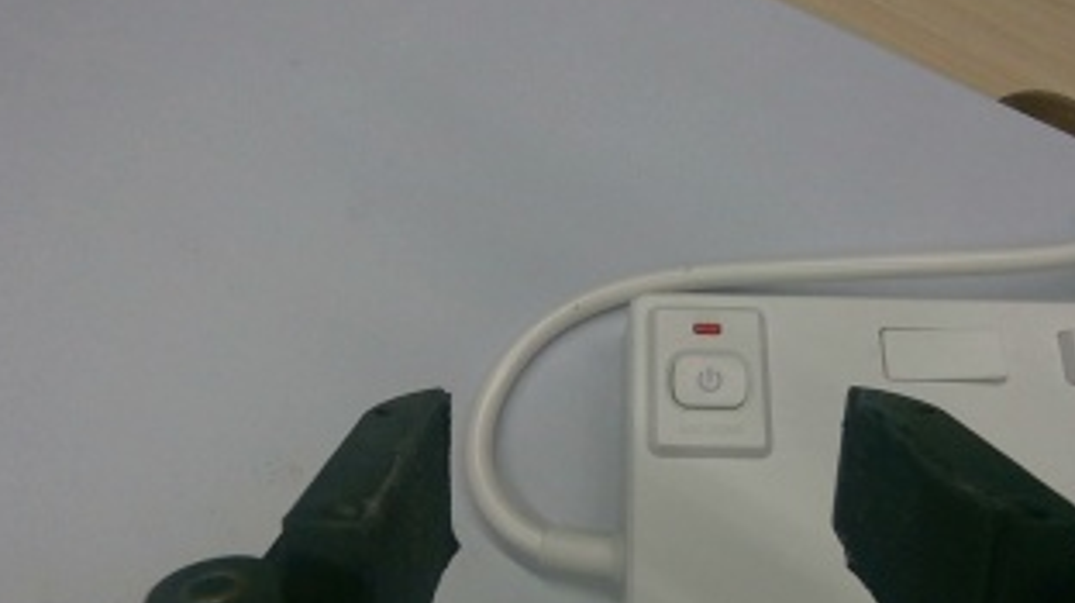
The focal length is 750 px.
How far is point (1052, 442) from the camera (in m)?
0.176
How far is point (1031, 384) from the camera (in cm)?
18.1
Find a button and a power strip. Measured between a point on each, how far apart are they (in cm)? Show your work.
Button: at (708, 380), depth ≈ 18.1 cm
Power strip: at (807, 491), depth ≈ 17.4 cm
Offset in the image plane ≈ 3.4 cm
Depth offset = 18.1 - 17.4 = 0.7 cm
Distance = sqrt(offset in the image plane^2 + depth offset^2) = sqrt(3.4^2 + 0.7^2) = 3.5 cm
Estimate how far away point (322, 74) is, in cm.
25.0
